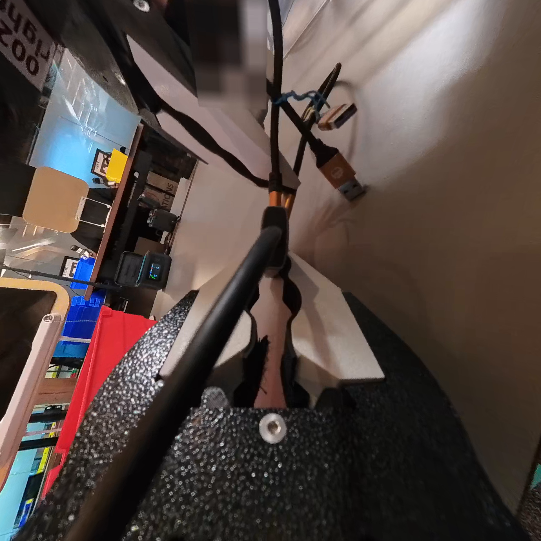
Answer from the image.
**Question:** Which sits closer to the camera, the point at (90, 151) or the pale tabletop @ (424, 204), in this frame?
**Answer:** the pale tabletop @ (424, 204)

**Question:** Depth of the point at (470, 160) from the viewer? (in centimeters)
**Answer:** roughly 10 cm

**Question:** Length of the straight line joining the pale tabletop @ (424, 204) and the point at (90, 151)? (in centimeters)
**Answer:** roughly 420 cm

**Question:** What depth would a depth sensor at the camera report for the point at (21, 270)? (in centimeters)
**Answer:** roughly 126 cm

**Question:** distance from camera to the point at (28, 305)? (in centimeters)
**Answer:** roughly 40 cm

**Question:** Tell me the distance from the viewpoint to the point at (519, 423). (in centimeters)
**Answer:** roughly 7 cm

**Question:** Give me the range from the camera to the point at (322, 304). (in centimeters)
**Answer:** roughly 9 cm

